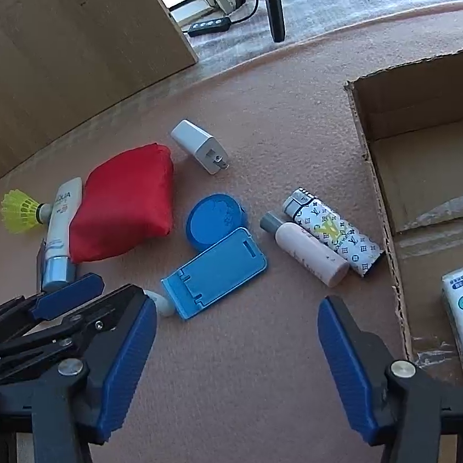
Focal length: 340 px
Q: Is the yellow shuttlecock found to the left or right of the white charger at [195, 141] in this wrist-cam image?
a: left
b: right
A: a
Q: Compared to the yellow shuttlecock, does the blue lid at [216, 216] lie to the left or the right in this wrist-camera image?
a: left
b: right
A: b
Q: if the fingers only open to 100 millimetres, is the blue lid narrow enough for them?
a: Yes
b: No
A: a
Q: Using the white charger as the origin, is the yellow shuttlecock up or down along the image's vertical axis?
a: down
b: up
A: a
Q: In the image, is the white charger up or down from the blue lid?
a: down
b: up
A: b
